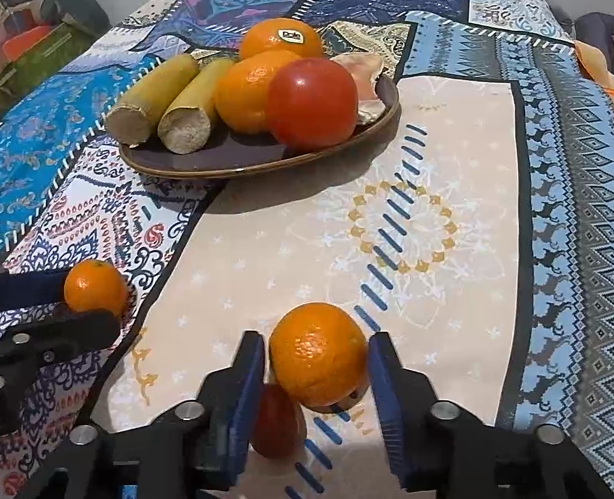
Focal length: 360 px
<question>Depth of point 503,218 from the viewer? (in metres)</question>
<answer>0.163</answer>
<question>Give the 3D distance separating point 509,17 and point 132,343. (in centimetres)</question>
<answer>46.5</answer>
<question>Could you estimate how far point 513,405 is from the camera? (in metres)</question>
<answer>0.115</answer>
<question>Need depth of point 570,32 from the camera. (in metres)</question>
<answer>0.433</answer>
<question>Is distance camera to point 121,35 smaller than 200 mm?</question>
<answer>no</answer>
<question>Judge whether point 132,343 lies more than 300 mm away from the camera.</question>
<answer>no</answer>
